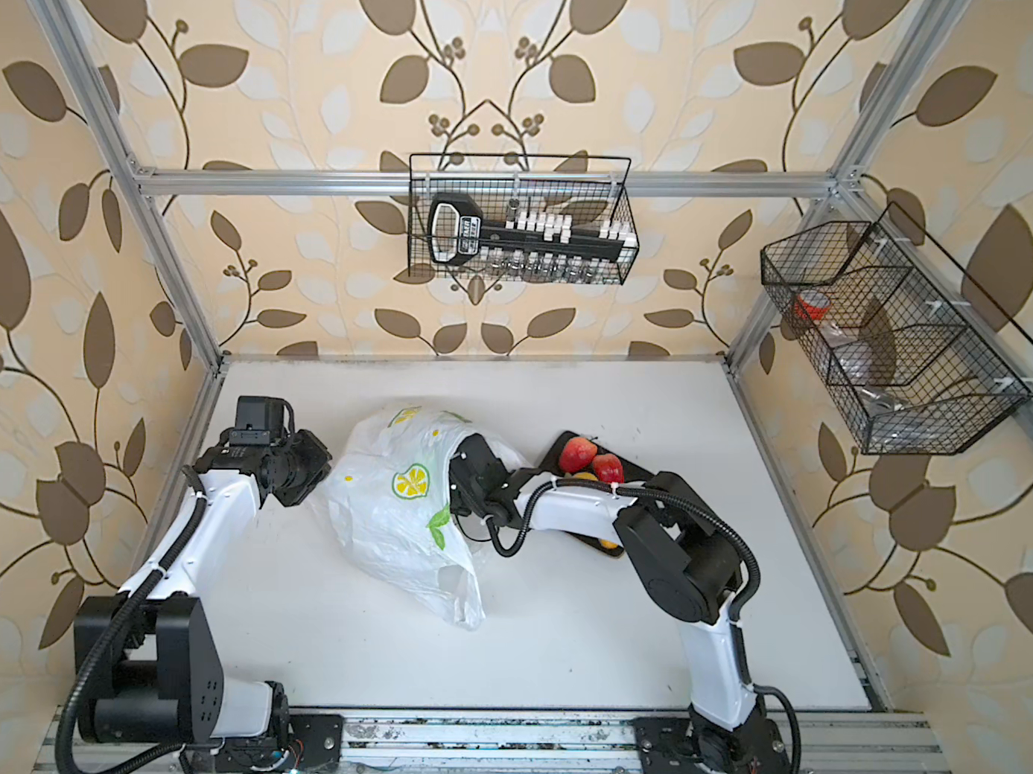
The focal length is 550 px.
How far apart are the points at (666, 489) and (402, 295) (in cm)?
72.5
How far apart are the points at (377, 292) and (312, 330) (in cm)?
18.4
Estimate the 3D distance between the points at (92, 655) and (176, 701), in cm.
7.6
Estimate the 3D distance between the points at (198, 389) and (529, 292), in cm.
76.3
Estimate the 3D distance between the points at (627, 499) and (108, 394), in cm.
81.7
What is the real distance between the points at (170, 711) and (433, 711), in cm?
45.2
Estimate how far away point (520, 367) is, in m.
1.231
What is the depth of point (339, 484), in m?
0.790
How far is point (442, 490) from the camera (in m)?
0.729
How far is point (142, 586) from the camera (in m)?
0.442
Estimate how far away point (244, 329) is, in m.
1.217
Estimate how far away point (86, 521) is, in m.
0.857
